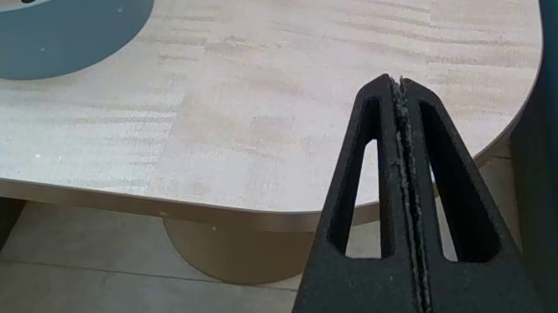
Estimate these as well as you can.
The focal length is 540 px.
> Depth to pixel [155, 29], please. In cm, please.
33.0
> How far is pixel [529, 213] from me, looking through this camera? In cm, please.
74.1
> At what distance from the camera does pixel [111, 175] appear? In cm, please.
27.1
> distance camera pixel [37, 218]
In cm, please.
104.0
